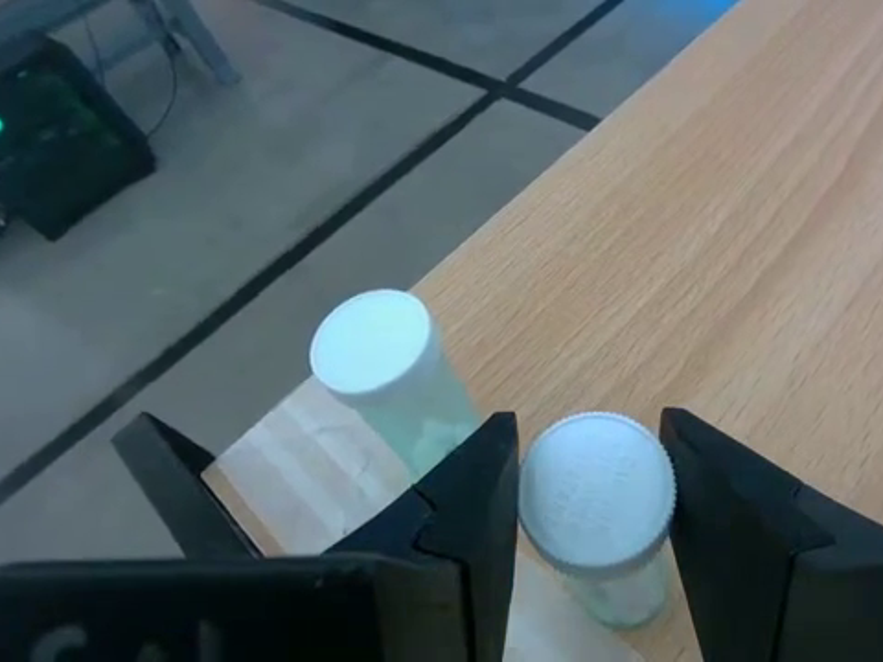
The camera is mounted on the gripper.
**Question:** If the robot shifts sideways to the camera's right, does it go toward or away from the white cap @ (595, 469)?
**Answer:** toward

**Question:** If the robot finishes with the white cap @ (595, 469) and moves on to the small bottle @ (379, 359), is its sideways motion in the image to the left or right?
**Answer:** left

